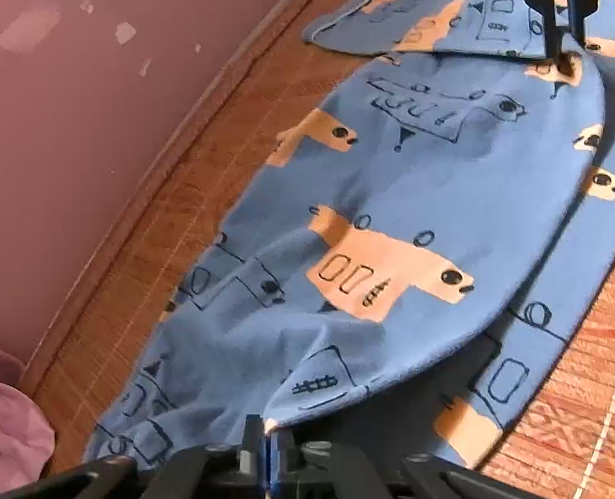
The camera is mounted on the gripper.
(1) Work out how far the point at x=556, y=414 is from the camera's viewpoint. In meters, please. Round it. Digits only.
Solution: 0.13
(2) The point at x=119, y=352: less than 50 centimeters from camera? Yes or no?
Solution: yes
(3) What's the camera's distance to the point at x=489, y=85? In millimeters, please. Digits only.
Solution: 236
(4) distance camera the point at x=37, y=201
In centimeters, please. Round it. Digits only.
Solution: 43
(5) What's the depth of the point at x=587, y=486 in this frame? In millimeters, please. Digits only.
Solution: 108
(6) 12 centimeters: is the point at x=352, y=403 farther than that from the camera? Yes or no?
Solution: yes
